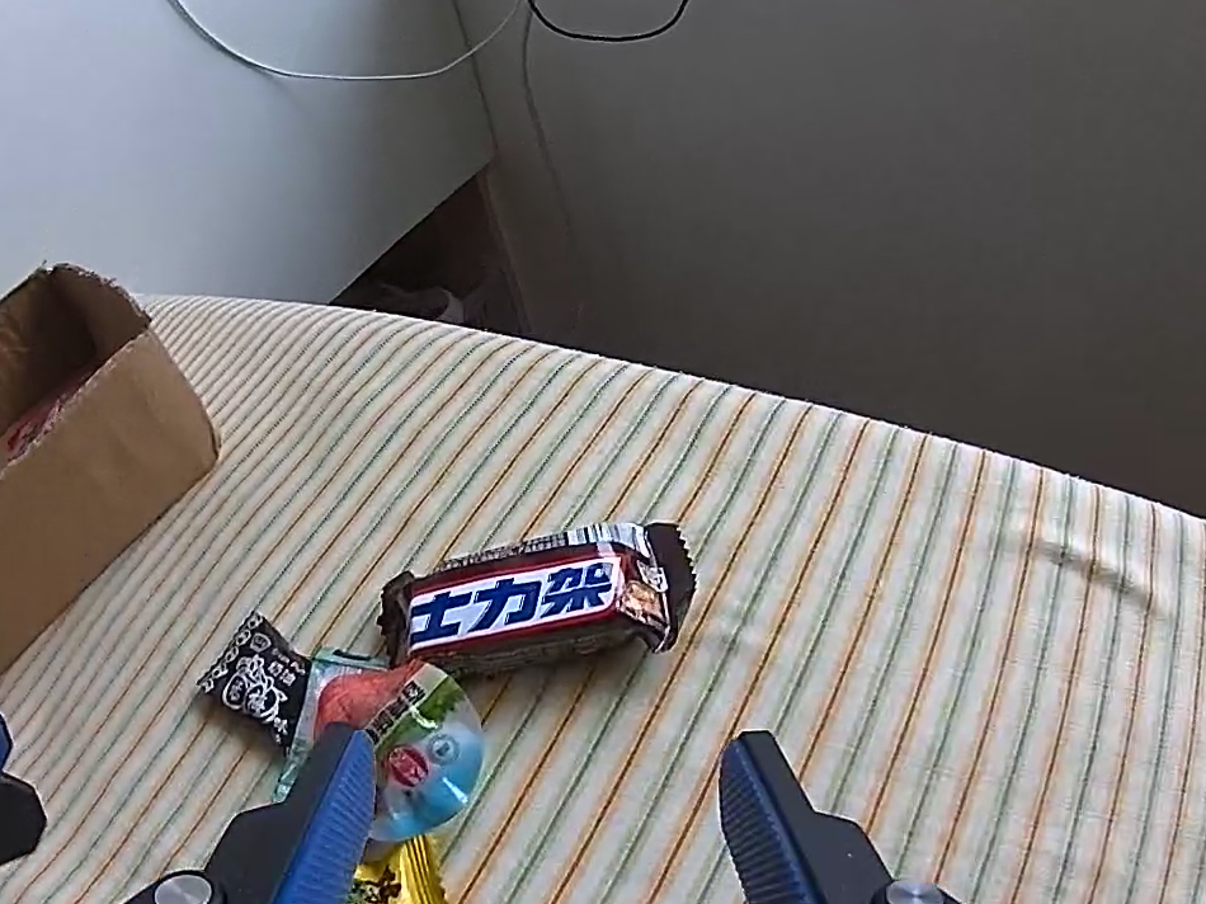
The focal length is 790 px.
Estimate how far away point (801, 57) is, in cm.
45.2
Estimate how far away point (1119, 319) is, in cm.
45.0
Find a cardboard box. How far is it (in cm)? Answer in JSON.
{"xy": [130, 439], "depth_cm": 24.1}
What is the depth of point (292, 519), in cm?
24.7
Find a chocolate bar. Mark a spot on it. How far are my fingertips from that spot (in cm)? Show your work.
Where the fingertips would meet: at (546, 762), depth ≈ 12.9 cm
Chocolate bar: at (538, 599), depth ≈ 18.5 cm
Forward = object depth - fingertip depth = 18.5 - 12.9 = 5.6 cm
Right of the fingertips ≈ -0.1 cm
Down from the fingertips ≈ -2.4 cm
Straight-line distance = √(forward² + right² + down²) = √(5.6² + (-0.1)² + (-2.4)²) = 6.1 cm
